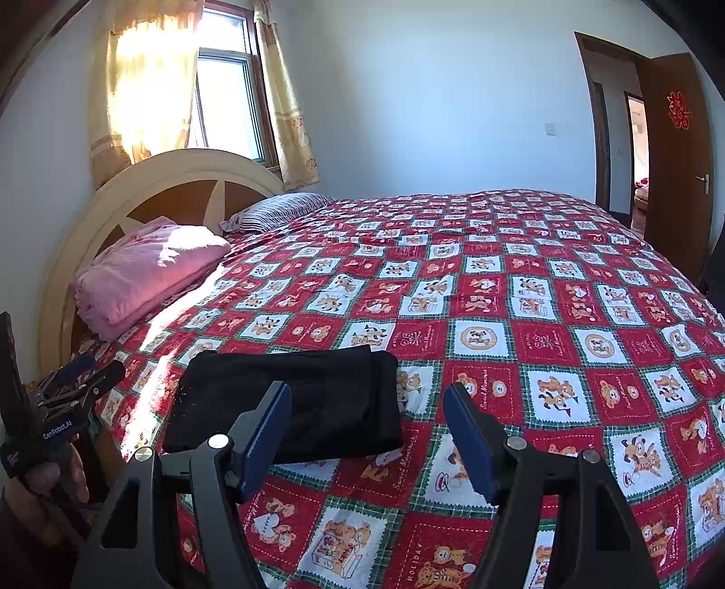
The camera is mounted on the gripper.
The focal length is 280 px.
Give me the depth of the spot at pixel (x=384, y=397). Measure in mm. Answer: 286 millimetres
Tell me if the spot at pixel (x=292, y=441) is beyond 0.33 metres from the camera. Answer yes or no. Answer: no
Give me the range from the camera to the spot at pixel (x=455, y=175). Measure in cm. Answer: 204.8 centimetres
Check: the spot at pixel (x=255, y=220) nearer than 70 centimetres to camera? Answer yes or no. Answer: no
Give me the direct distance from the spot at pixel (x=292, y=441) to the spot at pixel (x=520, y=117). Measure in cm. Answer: 252.0 centimetres
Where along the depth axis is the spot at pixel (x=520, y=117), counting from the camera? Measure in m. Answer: 1.571 metres
